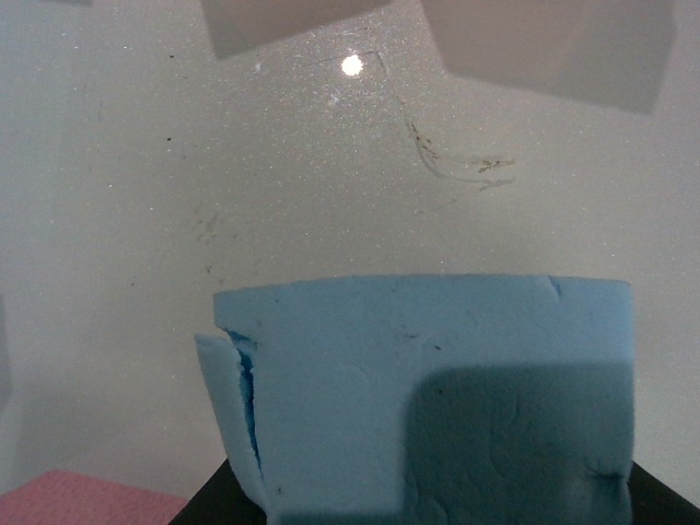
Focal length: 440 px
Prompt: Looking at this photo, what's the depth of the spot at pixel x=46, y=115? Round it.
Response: about 6 in

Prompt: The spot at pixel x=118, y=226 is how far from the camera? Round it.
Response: about 6 in

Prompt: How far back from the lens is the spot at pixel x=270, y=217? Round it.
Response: about 6 in

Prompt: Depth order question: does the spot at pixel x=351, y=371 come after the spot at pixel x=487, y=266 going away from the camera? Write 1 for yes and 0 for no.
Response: 0

